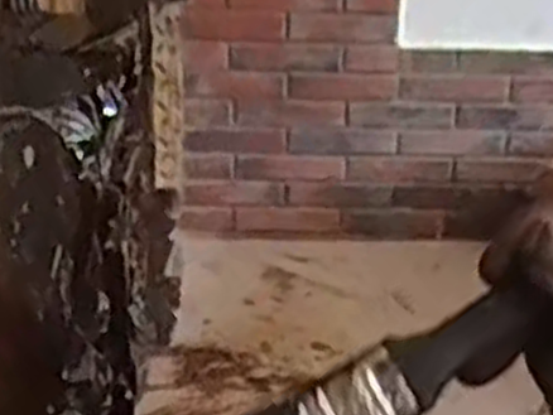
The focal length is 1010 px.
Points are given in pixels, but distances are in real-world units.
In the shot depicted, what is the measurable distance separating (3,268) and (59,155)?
0.105 feet

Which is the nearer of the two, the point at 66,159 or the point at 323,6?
the point at 66,159

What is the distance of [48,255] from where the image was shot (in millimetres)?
248

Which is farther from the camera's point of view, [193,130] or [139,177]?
[193,130]

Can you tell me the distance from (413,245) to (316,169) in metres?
0.258

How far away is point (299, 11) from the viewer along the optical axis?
2.053m

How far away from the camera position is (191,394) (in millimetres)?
1547

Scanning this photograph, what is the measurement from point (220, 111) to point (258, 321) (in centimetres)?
52.3

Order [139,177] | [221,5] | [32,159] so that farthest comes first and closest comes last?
[221,5] → [139,177] → [32,159]

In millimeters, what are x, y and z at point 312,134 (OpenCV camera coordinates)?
(76, -152, 2172)

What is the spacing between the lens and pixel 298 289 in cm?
194.3

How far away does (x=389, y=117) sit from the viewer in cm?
213.3

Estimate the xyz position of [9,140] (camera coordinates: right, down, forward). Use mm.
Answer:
(-62, -15, 240)

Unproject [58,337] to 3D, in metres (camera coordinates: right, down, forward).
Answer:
(-0.055, 0.033, 0.255)

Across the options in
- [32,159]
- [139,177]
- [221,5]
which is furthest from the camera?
[221,5]

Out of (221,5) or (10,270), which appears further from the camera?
(221,5)

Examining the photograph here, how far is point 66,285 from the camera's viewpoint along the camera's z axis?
0.824 feet

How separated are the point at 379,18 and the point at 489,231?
488 millimetres

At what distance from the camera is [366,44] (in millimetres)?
2074

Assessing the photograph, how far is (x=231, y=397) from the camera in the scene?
156.8 centimetres

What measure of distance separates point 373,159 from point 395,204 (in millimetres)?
109

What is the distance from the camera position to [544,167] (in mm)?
2109

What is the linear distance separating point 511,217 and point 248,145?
0.572 meters
